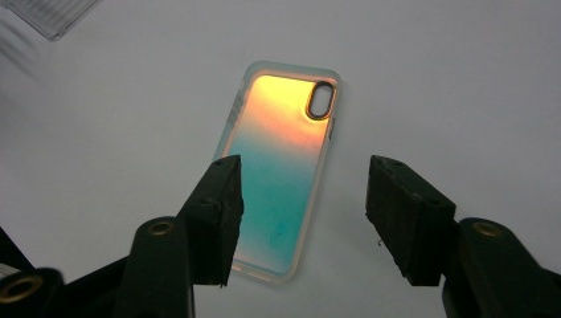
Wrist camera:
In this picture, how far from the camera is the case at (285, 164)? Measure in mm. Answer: 197 mm
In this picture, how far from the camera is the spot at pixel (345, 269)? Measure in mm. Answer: 170 mm
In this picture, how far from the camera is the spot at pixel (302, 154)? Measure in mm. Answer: 198 mm
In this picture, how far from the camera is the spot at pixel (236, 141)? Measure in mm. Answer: 208 mm
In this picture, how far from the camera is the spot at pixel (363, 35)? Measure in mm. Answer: 224 mm
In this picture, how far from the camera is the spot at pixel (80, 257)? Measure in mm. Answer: 195 mm
